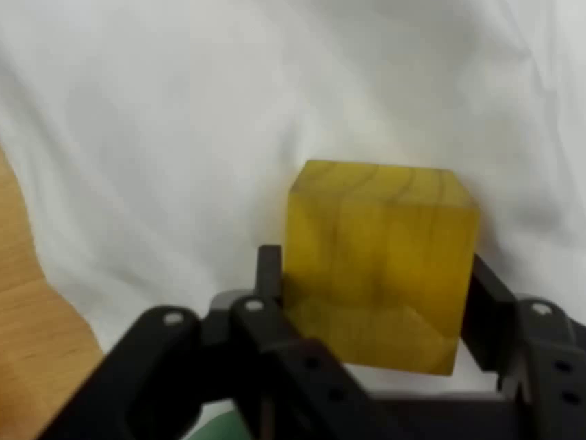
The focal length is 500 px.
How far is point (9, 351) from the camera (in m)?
0.243
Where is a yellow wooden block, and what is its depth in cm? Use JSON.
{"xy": [382, 219], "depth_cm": 14.1}
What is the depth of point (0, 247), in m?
0.229
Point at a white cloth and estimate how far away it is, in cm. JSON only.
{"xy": [163, 89], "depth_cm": 18.5}
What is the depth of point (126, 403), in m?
0.088
